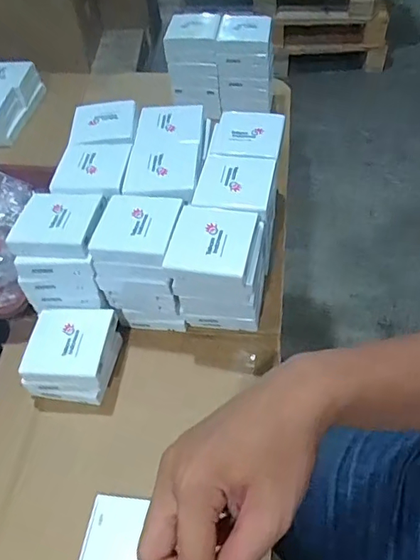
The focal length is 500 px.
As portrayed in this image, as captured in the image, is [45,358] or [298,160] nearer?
[45,358]

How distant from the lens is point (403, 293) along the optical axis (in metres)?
1.48

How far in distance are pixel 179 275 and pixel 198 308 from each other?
80mm

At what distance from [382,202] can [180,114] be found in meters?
1.23

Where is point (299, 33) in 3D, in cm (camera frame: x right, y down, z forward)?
(37.3, -102.8, 198.9)

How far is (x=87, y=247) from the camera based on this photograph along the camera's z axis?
530 millimetres

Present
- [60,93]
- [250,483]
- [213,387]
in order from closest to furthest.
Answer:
[250,483], [213,387], [60,93]

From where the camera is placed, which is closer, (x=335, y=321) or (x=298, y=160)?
(x=335, y=321)

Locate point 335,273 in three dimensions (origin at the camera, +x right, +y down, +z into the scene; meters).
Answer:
(0.393, -0.022, 1.540)

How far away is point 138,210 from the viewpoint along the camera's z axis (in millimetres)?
547

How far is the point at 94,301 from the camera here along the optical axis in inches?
23.03

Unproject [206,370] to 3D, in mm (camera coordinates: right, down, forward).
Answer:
(-4, 106, 591)

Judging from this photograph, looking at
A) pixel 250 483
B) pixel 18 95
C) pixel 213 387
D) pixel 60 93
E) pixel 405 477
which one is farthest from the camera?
pixel 60 93

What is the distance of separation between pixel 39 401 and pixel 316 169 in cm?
140.4

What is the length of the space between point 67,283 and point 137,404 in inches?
6.14

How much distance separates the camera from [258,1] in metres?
1.81

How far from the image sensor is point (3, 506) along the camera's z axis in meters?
0.54

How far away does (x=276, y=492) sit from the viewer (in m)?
0.28

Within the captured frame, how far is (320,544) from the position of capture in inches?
18.57

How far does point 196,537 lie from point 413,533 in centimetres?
23.3

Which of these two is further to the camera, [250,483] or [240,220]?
[240,220]

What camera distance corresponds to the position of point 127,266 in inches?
21.07

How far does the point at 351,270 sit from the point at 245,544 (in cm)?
134.5
